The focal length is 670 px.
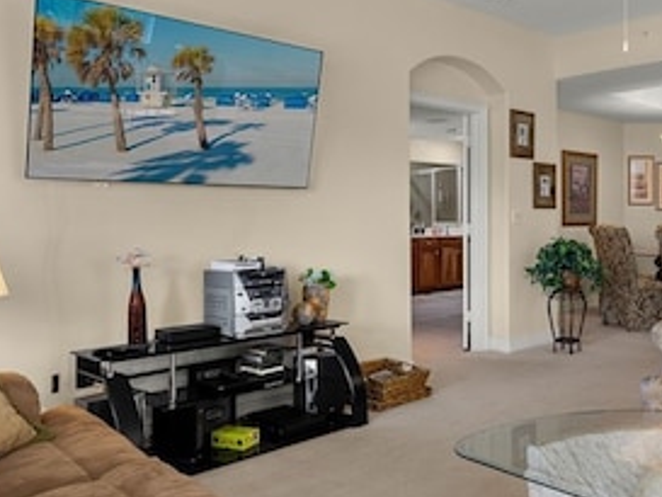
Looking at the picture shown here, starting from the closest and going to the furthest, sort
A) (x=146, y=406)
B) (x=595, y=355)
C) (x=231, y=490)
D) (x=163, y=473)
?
1. (x=163, y=473)
2. (x=231, y=490)
3. (x=146, y=406)
4. (x=595, y=355)

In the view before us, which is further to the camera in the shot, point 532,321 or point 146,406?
point 532,321

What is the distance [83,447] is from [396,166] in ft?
9.26

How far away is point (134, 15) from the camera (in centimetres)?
353

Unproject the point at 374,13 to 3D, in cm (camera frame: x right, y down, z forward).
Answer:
(32, -159, 451)

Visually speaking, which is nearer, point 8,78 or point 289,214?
point 8,78

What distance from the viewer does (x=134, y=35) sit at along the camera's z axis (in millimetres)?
3542

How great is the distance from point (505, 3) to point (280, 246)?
8.15ft

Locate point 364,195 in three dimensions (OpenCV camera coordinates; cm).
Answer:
(26, -37, 456)

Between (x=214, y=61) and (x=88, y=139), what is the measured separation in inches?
29.5

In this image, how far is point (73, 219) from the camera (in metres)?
3.57

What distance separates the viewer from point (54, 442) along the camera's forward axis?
8.37 ft

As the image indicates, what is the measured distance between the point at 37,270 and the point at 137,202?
1.78ft

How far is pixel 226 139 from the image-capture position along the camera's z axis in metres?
3.88

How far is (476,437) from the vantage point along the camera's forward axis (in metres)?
2.37

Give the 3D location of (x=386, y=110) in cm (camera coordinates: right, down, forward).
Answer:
(41, -96, 462)

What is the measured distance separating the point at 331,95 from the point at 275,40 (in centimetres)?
50

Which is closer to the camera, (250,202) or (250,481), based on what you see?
(250,481)

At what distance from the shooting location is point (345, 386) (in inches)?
155

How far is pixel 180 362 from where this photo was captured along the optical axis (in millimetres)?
3792

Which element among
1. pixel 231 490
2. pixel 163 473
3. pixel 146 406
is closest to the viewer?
pixel 163 473

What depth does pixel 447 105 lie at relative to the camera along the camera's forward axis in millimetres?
5369

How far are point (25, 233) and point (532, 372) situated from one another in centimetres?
335
